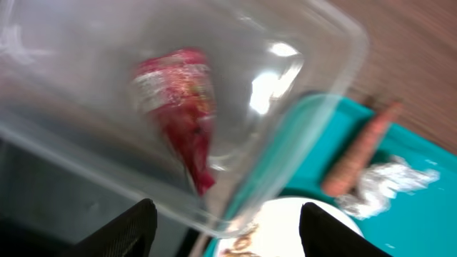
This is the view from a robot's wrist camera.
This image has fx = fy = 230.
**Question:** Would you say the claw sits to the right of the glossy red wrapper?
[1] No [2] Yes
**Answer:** 2

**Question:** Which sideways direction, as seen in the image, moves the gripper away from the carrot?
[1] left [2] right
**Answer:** 1

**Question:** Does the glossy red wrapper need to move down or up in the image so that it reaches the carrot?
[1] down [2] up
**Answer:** 1

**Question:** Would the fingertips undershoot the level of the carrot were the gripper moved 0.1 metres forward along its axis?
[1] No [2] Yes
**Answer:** 2

